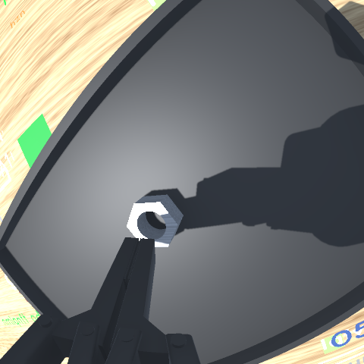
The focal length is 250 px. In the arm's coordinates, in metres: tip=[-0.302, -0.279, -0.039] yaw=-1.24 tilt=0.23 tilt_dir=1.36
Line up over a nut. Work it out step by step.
Nut: at (161, 208)
Going straight down, the gripper lands at: (158, 226)
Gap right in the picture: about 0.006 m
Gap up in the picture: about 0.017 m
Picture right, in the arm's axes = (cos(yaw), sin(yaw)) = (cos(-1.24), sin(-1.24)) = (0.325, -0.946)
Picture up, in the arm's axes = (-sin(yaw), cos(yaw)) = (0.946, 0.325)
Move = gap right * picture right + gap up * picture up = 0.006 * (0.325, -0.946) + 0.017 * (0.946, 0.325) = (0.018, 0.000) m
New position = tip + move = (-0.302, -0.279) + (0.018, 0.000) = (-0.284, -0.279) m
Length of the move = sqrt(0.018^2 + 0.000^2) = 0.018 m
Lined up before moving (within 0.02 m)? 0.018 < 0.02, so yes
